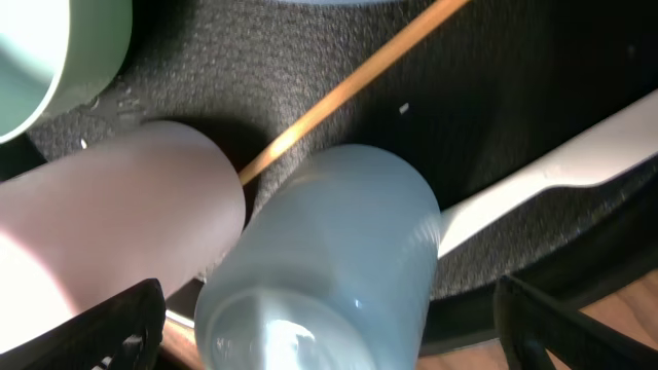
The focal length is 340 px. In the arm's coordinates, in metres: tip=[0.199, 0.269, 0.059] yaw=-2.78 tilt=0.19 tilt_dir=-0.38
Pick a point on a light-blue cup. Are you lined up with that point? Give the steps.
Light-blue cup: at (329, 258)
Where the gripper would land: (325, 306)
Error right in the image ≈ 0.002 m
Error up in the image ≈ 0.016 m
Image right, in the arm's axes = (cos(yaw), sin(yaw)) = (cos(-2.78), sin(-2.78)) = (-0.935, -0.354)
Image up, in the arm's axes = (-sin(yaw), cos(yaw)) = (0.354, -0.935)
Move = error right × image right + error up × image up = 0.002 × (-0.935, -0.354) + 0.016 × (0.354, -0.935) = (0.004, -0.016) m
Goal = tip + move = (0.199, 0.269) + (0.004, -0.016) = (0.203, 0.253) m
Distance to move = √(0.004² + (-0.016)²) = 0.016 m
Lined up (within 0.02 m)? 0.016 < 0.02, so yes
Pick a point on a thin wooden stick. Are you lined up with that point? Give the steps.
Thin wooden stick: at (350, 86)
Where the gripper would land: (325, 306)
Error right in the image ≈ 0.001 m
Error up in the image ≈ 0.059 m
Image right, in the arm's axes = (cos(yaw), sin(yaw)) = (cos(-2.78), sin(-2.78)) = (-0.935, -0.354)
Image up, in the arm's axes = (-sin(yaw), cos(yaw)) = (0.354, -0.935)
Move = error right × image right + error up × image up = 0.001 × (-0.935, -0.354) + 0.059 × (0.354, -0.935) = (0.020, -0.056) m
Goal = tip + move = (0.199, 0.269) + (0.020, -0.056) = (0.219, 0.213) m
Distance to move = √(0.020² + (-0.056)²) = 0.059 m
Lined up (within 0.02 m)? 0.059 ≥ 0.02, so no
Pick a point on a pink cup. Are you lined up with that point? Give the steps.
Pink cup: at (114, 226)
Where the gripper would land: (325, 306)
Error right in the image ≈ -0.066 m
Error up in the image ≈ 0.017 m
Image right, in the arm's axes = (cos(yaw), sin(yaw)) = (cos(-2.78), sin(-2.78)) = (-0.935, -0.354)
Image up, in the arm's axes = (-sin(yaw), cos(yaw)) = (0.354, -0.935)
Move = error right × image right + error up × image up = -0.066 × (-0.935, -0.354) + 0.017 × (0.354, -0.935) = (0.068, 0.007) m
Goal = tip + move = (0.199, 0.269) + (0.068, 0.007) = (0.267, 0.276) m
Distance to move = √(0.068² + 0.007²) = 0.068 m
Lined up (within 0.02 m)? 0.068 ≥ 0.02, so no
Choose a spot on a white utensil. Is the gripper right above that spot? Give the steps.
White utensil: at (555, 175)
Where the gripper would land: (325, 306)
Error right in the image ≈ 0.086 m
Error up in the image ≈ 0.025 m
Image right, in the arm's axes = (cos(yaw), sin(yaw)) = (cos(-2.78), sin(-2.78)) = (-0.935, -0.354)
Image up, in the arm's axes = (-sin(yaw), cos(yaw)) = (0.354, -0.935)
Move = error right × image right + error up × image up = 0.086 × (-0.935, -0.354) + 0.025 × (0.354, -0.935) = (-0.072, -0.054) m
Goal = tip + move = (0.199, 0.269) + (-0.072, -0.054) = (0.127, 0.215) m
Distance to move = √((-0.072)² + (-0.054)²) = 0.090 m
Lined up (within 0.02 m)? 0.090 ≥ 0.02, so no
